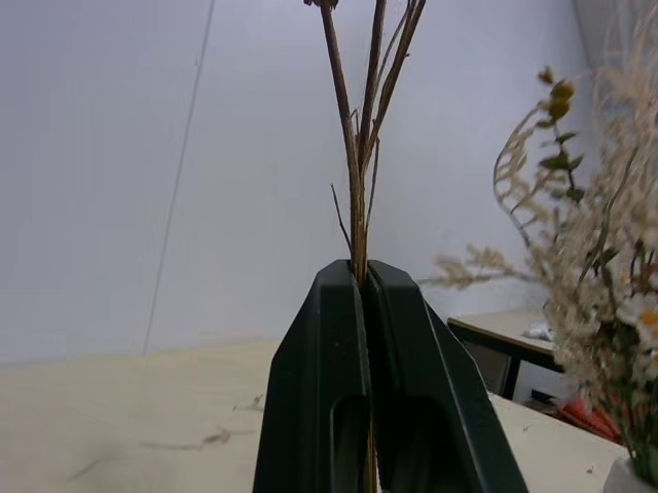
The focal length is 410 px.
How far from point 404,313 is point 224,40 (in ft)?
2.097

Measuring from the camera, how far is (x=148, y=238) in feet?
1.874

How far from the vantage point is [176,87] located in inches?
22.07

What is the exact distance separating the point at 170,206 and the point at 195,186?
0.157ft

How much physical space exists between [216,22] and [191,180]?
234 millimetres

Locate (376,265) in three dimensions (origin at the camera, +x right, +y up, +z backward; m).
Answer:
(0.010, -0.004, -0.088)

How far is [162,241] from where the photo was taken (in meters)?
0.585

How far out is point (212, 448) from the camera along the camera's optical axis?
384 mm

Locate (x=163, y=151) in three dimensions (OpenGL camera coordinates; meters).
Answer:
(-0.230, 0.135, -0.563)

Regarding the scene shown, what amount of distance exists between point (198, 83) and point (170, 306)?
33.0cm

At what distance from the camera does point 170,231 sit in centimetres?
59.0

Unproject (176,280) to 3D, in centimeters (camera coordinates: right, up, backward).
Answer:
(-22.8, -4.9, -60.4)

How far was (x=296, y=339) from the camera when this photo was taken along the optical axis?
6.9 cm

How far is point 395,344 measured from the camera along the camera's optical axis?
0.214 ft

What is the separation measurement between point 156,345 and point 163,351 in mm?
16

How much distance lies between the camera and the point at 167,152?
56.6 centimetres

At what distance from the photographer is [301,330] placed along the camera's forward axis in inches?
2.74
